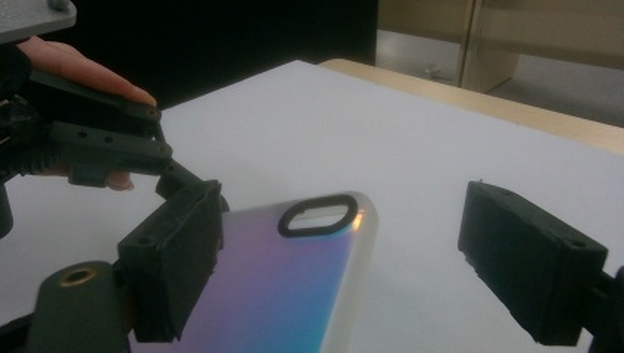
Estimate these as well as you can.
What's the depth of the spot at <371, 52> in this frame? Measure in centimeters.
approximately 139.7 centimeters
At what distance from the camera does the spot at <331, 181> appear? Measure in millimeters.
approximately 306 millimeters
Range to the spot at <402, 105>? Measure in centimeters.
approximately 41.5 centimeters
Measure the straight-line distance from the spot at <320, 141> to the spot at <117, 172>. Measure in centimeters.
approximately 23.1 centimeters
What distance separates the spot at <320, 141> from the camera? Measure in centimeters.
approximately 36.5 centimeters
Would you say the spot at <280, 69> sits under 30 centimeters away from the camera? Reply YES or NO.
NO
